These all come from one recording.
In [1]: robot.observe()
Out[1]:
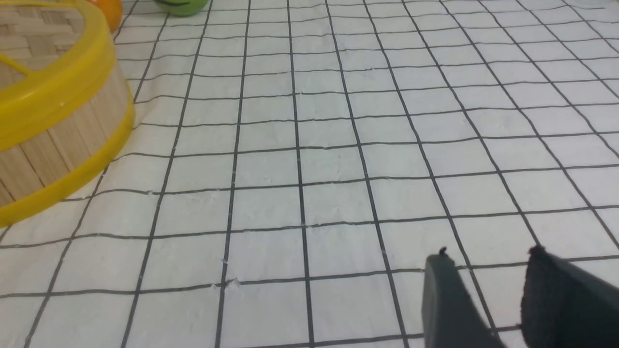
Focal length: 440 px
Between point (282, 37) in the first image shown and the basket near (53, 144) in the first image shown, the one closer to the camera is the basket near (53, 144) in the first image shown.
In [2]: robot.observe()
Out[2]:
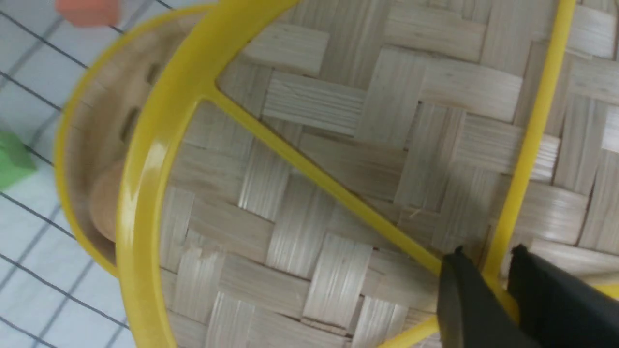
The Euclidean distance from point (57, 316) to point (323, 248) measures 307 mm.
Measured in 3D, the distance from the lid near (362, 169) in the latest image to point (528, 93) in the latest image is 53 mm.
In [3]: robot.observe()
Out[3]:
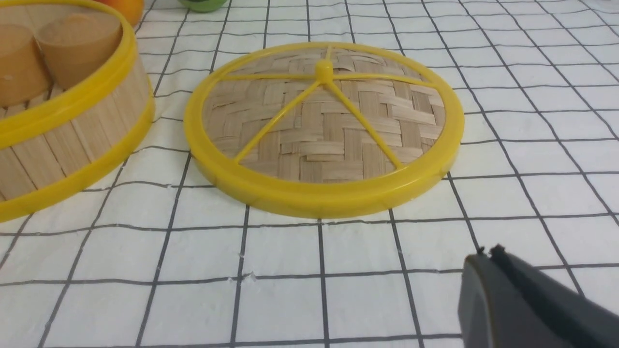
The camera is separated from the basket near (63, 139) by 293 mm.
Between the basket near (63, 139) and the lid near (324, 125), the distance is 177 mm.
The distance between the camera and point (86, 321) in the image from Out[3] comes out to 248 mm.
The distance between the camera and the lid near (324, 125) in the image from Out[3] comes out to 322 mm.
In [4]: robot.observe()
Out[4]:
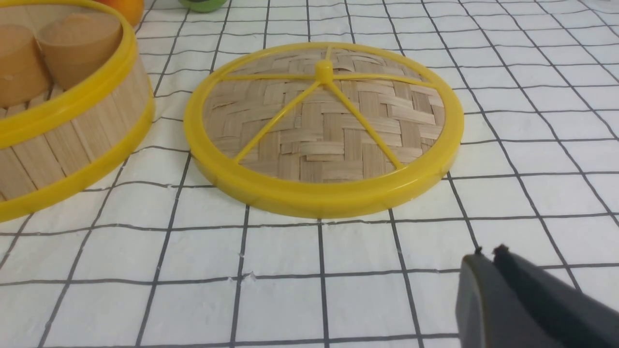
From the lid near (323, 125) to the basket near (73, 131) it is 171 mm.
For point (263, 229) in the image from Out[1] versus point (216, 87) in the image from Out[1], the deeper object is point (216, 87) in the image from Out[1].
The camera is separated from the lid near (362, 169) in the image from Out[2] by 136 mm.
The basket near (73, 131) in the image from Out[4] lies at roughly 296 mm from the camera.
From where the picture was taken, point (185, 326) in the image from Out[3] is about 244 mm away.
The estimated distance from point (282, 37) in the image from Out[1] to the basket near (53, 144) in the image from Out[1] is 275 mm.
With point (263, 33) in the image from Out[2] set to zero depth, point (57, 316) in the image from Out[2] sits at 211 mm.
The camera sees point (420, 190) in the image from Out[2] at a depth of 133 mm.
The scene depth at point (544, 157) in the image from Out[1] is 332 mm.
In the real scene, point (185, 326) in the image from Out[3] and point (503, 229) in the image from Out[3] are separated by 204 mm, point to point.
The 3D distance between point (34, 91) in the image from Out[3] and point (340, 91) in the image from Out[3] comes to 246 mm.
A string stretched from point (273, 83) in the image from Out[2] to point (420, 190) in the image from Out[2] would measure 57 mm.
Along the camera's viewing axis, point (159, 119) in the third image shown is 383 mm out.
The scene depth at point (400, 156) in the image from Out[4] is 306 mm.
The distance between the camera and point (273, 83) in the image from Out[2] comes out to 140 mm.
